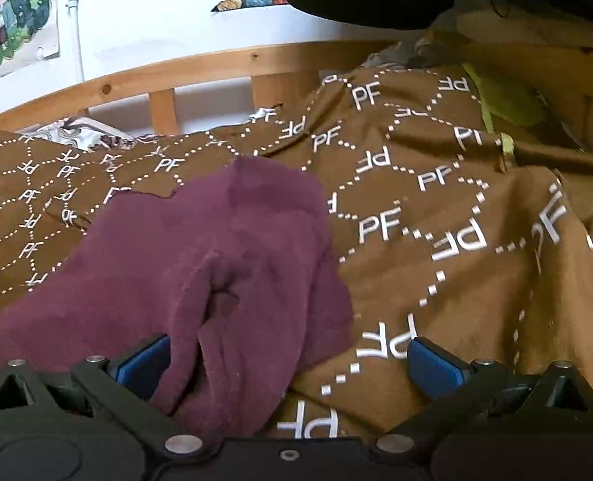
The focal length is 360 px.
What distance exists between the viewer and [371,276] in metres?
0.210

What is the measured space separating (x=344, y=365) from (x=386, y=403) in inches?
1.17

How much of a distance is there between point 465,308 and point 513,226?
0.054 m

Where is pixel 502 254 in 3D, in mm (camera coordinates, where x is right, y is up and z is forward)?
(106, -6, 164)

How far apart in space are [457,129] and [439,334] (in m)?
0.197

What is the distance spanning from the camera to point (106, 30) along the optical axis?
22.23 inches

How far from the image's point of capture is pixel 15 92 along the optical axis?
587 millimetres

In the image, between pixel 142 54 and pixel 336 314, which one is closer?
pixel 336 314

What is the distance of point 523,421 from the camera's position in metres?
0.055

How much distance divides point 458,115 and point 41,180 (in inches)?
22.44

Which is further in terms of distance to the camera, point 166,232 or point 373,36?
point 373,36

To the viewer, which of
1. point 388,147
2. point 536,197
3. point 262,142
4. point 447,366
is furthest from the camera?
point 262,142

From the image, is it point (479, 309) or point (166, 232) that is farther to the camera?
point (166, 232)

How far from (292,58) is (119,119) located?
346 millimetres

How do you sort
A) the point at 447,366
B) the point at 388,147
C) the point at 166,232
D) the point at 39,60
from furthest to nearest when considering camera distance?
the point at 39,60 > the point at 388,147 > the point at 166,232 > the point at 447,366

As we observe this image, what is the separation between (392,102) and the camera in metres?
0.353

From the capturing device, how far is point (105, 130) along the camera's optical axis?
1.934 feet

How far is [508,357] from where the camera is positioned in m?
0.127

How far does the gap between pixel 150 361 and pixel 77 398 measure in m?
0.031

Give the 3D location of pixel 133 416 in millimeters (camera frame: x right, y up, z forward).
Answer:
(-32, -34, 59)

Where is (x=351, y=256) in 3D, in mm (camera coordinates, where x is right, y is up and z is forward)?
(36, -11, 235)

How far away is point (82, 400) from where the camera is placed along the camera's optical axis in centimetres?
6.9

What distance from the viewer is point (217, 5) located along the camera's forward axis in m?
0.565
